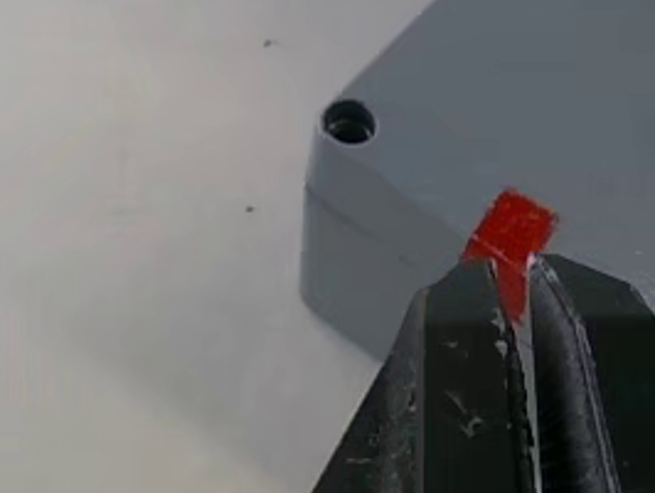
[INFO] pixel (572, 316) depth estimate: 3.1 in
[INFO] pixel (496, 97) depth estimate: 5.6 in
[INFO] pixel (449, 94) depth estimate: 5.6 in
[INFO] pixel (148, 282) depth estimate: 7.2 in
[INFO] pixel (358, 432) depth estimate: 2.9 in
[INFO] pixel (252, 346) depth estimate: 7.0 in
